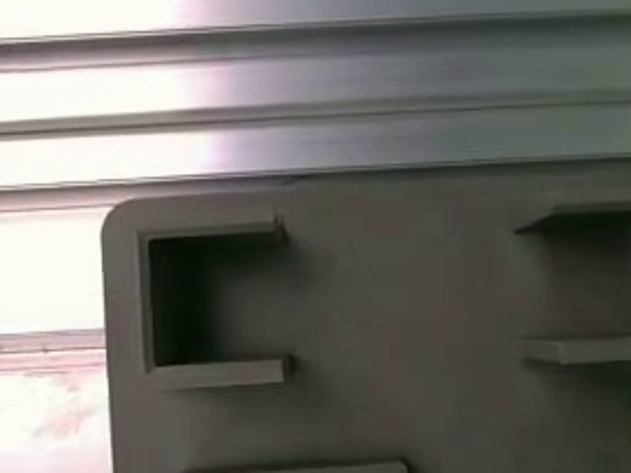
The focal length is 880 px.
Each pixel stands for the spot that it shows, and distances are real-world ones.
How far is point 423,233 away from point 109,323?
0.09m

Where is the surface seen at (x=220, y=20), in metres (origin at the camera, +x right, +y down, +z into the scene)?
(-0.026, -0.059, 0.243)

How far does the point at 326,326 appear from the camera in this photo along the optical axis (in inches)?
9.07

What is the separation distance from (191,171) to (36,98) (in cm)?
4.7

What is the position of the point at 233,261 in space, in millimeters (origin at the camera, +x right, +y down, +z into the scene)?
(-21, 7, 232)

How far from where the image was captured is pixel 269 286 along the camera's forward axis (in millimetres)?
232

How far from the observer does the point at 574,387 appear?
228mm

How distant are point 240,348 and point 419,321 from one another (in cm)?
4.8

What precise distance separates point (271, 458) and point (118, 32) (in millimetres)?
122

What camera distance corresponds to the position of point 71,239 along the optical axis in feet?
0.78

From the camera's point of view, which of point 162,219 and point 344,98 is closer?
point 162,219

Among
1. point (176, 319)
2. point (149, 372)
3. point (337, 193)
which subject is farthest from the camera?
point (337, 193)

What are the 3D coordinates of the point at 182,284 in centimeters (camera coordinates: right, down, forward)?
(-3.4, 1.2, 22.4)

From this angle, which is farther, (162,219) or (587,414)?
(587,414)

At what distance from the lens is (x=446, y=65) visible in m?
0.24

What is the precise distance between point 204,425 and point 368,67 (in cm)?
10.6

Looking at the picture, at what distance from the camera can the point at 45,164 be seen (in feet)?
0.79

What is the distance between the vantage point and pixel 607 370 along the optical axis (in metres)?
0.23

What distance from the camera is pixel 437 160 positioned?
0.787ft

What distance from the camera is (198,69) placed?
243mm

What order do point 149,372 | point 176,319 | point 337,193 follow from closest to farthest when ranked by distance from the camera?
point 149,372 < point 176,319 < point 337,193

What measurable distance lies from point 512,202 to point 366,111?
0.05 meters

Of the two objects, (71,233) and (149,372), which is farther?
(71,233)
